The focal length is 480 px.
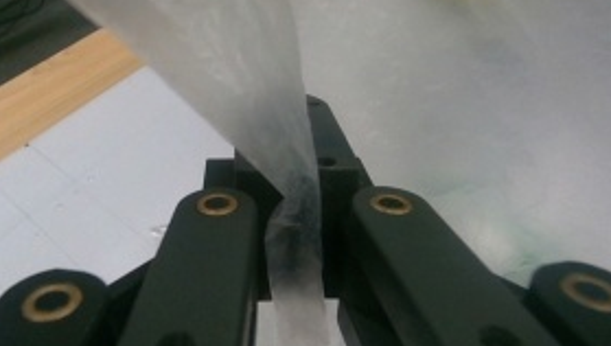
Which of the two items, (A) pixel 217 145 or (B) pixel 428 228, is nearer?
(B) pixel 428 228

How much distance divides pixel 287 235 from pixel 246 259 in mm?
26

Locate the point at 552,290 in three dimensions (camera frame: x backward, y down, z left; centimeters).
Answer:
(-6.7, 1.5, -3.2)

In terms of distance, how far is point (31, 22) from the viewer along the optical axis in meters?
1.554

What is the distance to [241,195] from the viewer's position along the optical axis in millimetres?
84

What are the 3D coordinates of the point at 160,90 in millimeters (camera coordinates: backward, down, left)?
(-298, -53, 94)

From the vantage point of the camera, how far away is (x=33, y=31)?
4.988ft

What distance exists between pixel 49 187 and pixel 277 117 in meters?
0.198

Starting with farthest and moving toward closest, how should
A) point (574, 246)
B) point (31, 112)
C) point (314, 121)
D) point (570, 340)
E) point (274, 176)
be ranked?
point (31, 112), point (574, 246), point (314, 121), point (274, 176), point (570, 340)

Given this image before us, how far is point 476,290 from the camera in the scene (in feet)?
0.209

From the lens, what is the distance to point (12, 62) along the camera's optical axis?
4.624 ft

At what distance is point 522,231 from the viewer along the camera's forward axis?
23.7cm

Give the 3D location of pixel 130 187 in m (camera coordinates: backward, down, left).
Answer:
(-0.245, 0.008, 0.094)

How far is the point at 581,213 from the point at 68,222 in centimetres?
25.1

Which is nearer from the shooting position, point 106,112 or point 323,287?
point 323,287

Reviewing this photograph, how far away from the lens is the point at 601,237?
23.7cm

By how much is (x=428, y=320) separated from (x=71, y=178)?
239mm

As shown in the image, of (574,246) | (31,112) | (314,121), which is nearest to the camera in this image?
(314,121)

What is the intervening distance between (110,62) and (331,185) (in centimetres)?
30.4

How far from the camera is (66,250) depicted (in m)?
0.218

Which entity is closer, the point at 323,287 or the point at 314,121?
the point at 323,287

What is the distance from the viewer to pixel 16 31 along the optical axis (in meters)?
1.519

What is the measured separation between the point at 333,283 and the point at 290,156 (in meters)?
0.027
